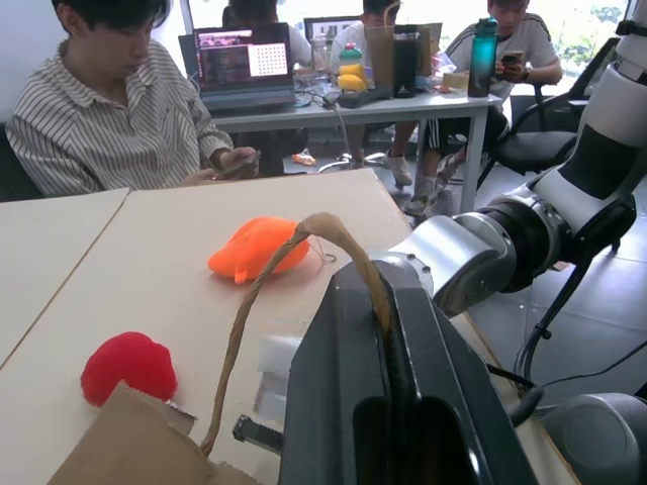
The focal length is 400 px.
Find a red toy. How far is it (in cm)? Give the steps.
Pixel: (128, 358)
Opposite edges: (83, 372), (171, 364)
Size in pixels = sqrt((171 - 83)**2 + (372 - 364)**2) = 88 px
Real size ~ 6.6 cm
Distance from the camera = focal length * real size / size in pixels = 400 * 6.6 / 88 = 30.0 cm
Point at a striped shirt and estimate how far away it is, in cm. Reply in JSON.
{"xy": [77, 141], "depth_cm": 85.8}
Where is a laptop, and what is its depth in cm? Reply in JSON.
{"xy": [244, 66], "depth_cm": 139.7}
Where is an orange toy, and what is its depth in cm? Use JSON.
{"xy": [250, 248], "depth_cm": 42.6}
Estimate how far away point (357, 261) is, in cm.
7.8
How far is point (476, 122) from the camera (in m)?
1.262
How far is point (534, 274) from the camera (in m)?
0.300
